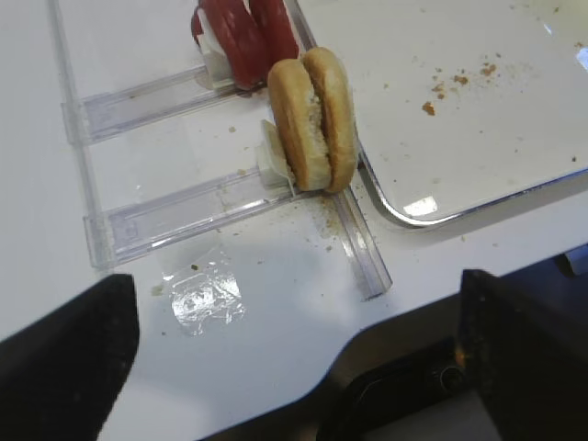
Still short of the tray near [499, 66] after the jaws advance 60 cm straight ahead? no
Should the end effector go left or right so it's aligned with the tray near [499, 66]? My answer: right.
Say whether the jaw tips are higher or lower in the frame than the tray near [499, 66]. The jaw tips are lower in the frame.
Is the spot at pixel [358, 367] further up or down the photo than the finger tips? The spot at pixel [358, 367] is further down in the photo.
